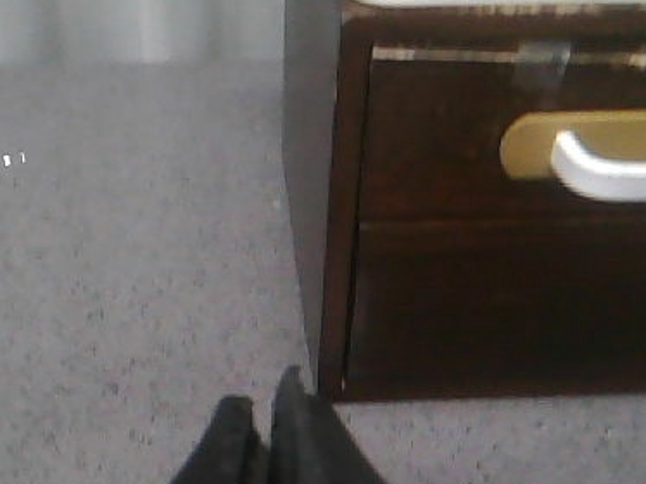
Range to the point at (360, 197)? No need to be exact.
Answer:
35 cm.
For this photo, is the point at (420, 71) or the point at (11, 146) closer to the camera?
Answer:
The point at (420, 71).
Is the point at (45, 356) farther from the camera than the point at (449, 109), or is it the other way around?
Answer:
The point at (45, 356).
If you measured straight from the point at (420, 71) to the point at (360, 197) with a ruler, what would you get? No need to be exact.
Answer:
6 cm.
Of the point at (126, 166) and the point at (114, 260), which is a longer way from the camera?
Answer:
The point at (126, 166).
